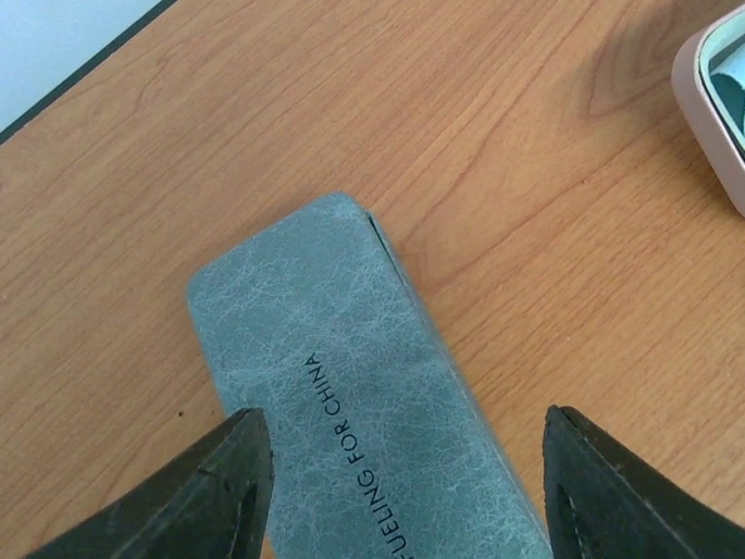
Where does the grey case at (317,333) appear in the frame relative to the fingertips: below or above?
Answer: The grey case at (317,333) appears above the fingertips in the frame.
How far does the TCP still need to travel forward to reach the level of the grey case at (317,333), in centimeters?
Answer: Estimated 5.1 cm.
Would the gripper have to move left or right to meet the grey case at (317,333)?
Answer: Left.
